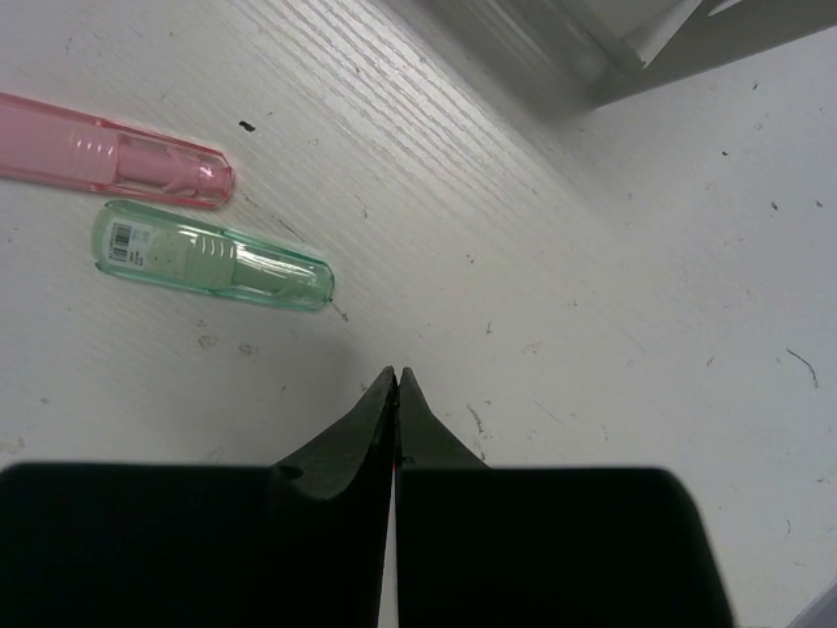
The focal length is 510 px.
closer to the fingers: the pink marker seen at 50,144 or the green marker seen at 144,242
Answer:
green marker
